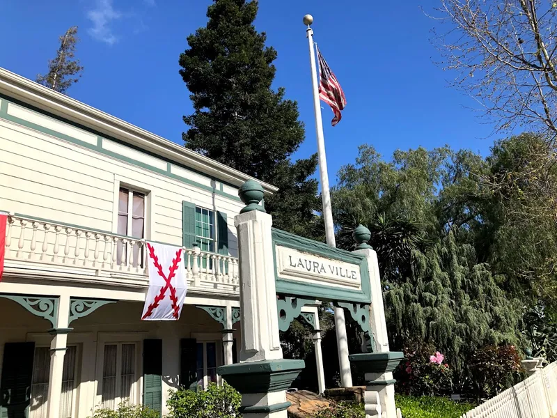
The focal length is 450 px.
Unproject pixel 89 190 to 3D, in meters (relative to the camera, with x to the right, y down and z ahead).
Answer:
(-4.25, -0.42, 10.13)

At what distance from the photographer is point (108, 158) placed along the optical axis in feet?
35.1

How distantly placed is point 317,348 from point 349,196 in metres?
10.4

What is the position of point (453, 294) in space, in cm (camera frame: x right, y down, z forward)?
(670, 326, 1723)

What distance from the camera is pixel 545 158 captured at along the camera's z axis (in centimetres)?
802

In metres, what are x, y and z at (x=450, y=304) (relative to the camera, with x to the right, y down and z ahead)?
(6.44, 3.57, 16.89)

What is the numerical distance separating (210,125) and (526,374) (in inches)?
649

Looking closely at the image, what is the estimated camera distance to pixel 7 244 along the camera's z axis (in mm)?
7477

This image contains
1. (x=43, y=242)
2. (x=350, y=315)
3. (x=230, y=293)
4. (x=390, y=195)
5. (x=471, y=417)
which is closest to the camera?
(x=350, y=315)

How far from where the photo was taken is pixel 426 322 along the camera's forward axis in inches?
643

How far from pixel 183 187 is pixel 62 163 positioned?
140 inches

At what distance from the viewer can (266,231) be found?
3619 millimetres

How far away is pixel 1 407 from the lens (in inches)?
316

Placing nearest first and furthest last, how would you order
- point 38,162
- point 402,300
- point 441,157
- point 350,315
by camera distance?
point 350,315 < point 38,162 < point 402,300 < point 441,157

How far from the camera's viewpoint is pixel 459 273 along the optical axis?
683 inches

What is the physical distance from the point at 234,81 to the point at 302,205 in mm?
7063

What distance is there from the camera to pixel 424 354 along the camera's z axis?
50.4ft

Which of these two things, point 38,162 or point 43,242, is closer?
point 43,242

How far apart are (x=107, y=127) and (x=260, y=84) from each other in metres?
13.3

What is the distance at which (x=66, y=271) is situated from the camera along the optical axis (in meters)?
8.02

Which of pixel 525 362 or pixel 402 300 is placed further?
pixel 402 300

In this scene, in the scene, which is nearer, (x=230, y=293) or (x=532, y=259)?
(x=230, y=293)

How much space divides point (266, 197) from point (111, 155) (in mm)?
8562
